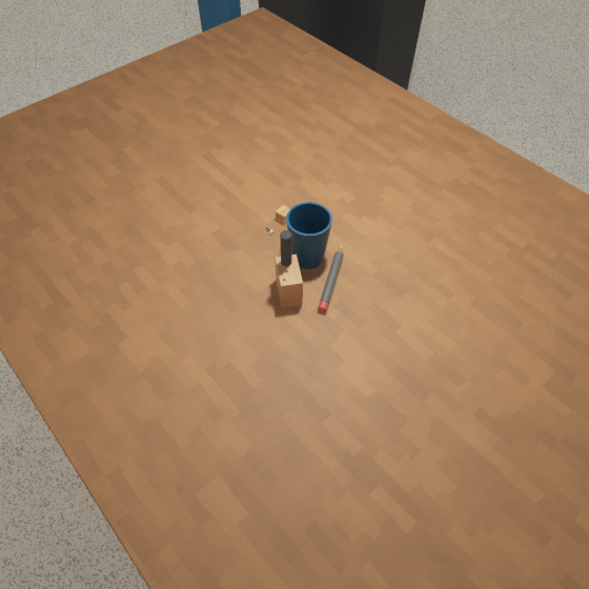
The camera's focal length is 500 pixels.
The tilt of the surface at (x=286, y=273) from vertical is 90°.
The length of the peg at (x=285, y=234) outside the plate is 68 millimeters.
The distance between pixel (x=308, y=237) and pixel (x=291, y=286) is 86 millimeters.
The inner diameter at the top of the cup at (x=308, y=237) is 69 millimeters.
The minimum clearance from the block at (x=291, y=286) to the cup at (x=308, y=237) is 16 millimeters.
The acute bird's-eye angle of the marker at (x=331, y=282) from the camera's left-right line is 74°.
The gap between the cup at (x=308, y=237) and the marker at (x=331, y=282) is 17 millimeters.
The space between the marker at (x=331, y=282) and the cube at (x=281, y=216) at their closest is 118 millimeters.
